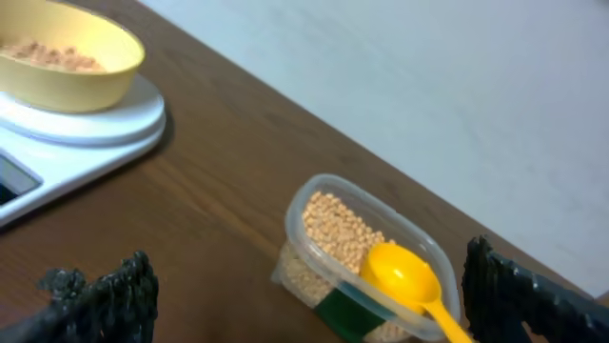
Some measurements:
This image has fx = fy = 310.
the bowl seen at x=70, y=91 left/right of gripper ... left
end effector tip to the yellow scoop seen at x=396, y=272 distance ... 216 millimeters
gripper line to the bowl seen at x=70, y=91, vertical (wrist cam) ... 29 millimeters up
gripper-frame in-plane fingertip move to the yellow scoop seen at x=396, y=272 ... 86 millimeters right, then 132 millimeters down
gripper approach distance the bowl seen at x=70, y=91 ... 158 millimeters
